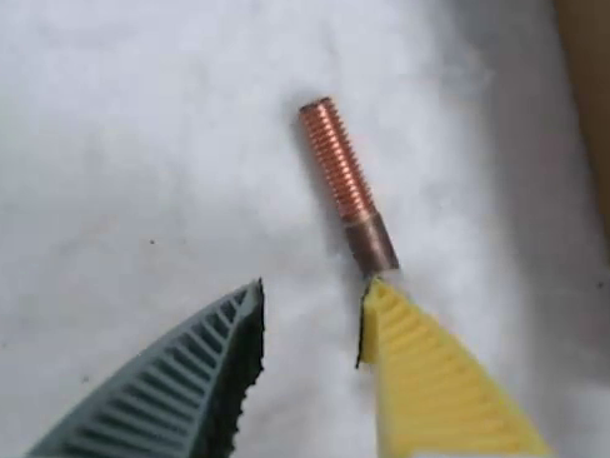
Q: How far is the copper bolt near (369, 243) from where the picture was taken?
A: approximately 13.0 centimetres
